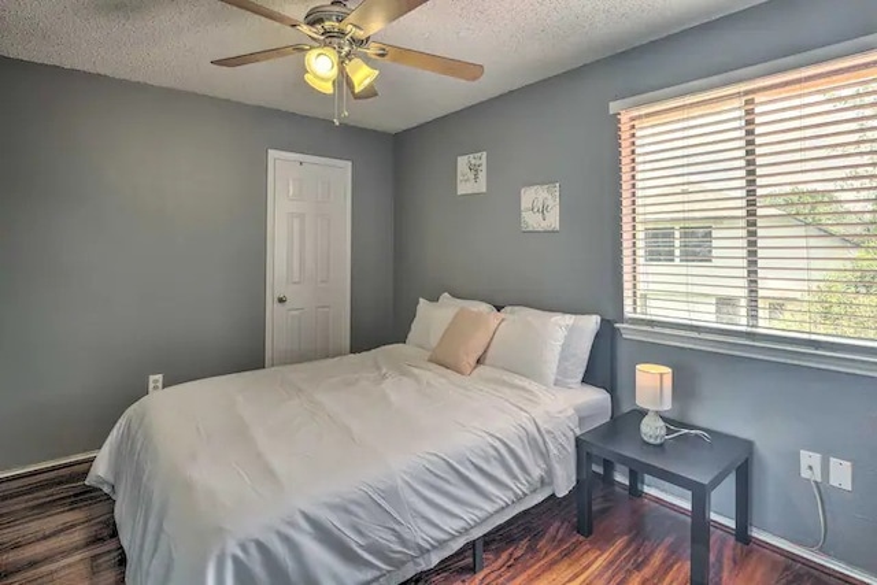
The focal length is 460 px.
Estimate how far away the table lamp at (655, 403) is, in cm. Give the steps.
Endpoints: (653, 364), (653, 444)
Physical size ~ 37.1 cm
Size in pixels = 444 - 364 = 80 px
Depth = focal length * physical size / size in pixels = 460 * 37.1 / 80 = 213.3 cm
